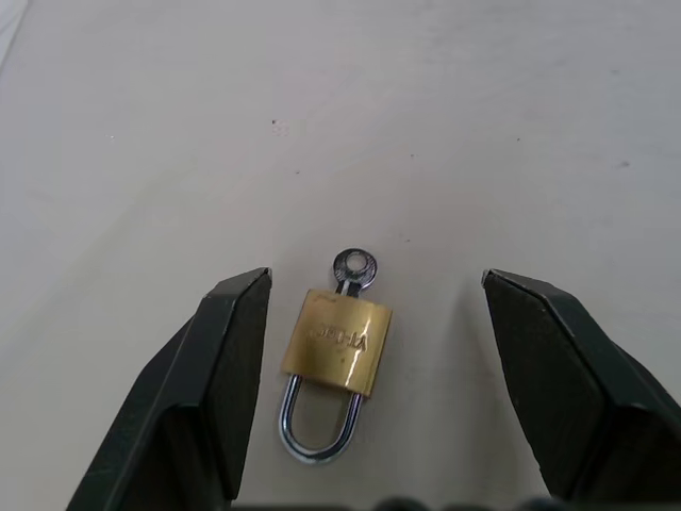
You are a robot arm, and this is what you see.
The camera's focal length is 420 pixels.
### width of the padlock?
2.2 cm

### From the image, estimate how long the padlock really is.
5.4 cm

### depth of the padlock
9.7 cm

